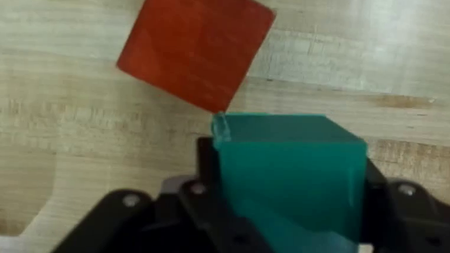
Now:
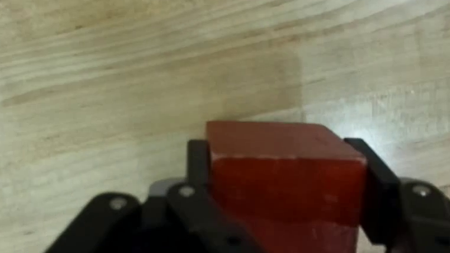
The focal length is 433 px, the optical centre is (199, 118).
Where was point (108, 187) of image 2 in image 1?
[69, 41]
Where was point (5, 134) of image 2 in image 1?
out of view
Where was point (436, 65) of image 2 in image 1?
[368, 29]
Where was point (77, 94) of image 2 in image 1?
out of view
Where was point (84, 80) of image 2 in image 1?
out of view
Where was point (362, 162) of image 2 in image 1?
on the gripper
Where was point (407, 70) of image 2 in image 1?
[345, 24]
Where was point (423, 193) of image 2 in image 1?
on the gripper
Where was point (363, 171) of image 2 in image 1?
on the gripper
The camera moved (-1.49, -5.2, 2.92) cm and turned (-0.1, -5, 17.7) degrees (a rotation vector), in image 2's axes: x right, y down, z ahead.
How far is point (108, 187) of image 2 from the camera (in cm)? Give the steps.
In image 1: (69, 41)
Lens distortion: small
Corrected for the turn = (69, 41) rotated by (0.1, 5, -17.7) degrees = (92, 79)
Parallax in y = 79 - 187 = -108 px
Pixels from centre = 79 - 118 = -39 px
Depth = (focal length * move down - pixels from centre * move ahead) / parallax = (433 * (-5.2) - (-39) * 2.92) / (-108) = (-2251.6 - (-113.88)) / (-108) = -2137.72 / (-108) = 19.8 cm
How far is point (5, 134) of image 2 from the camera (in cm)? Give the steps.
In image 1: out of view, so can't triangulate
Depth by eye: about 19.1 cm
